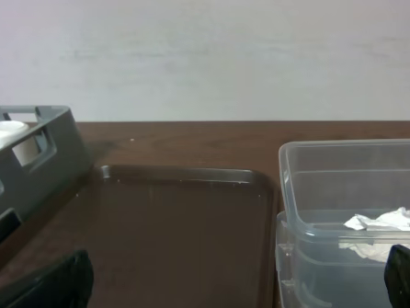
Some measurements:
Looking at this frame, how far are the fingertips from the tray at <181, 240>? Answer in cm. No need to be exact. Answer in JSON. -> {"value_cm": 25}
